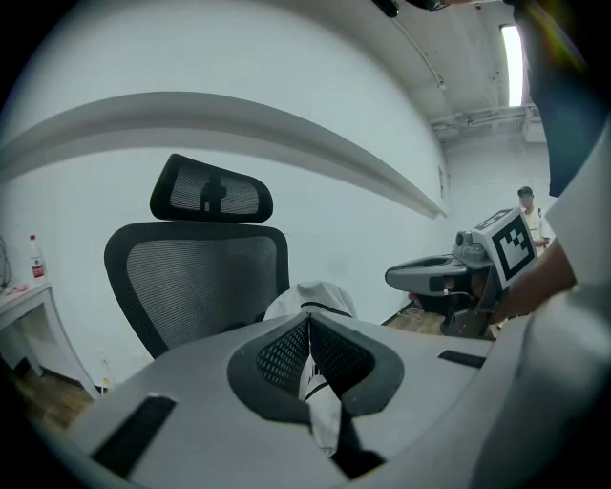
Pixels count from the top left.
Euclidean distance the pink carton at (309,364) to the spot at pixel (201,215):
Not in view
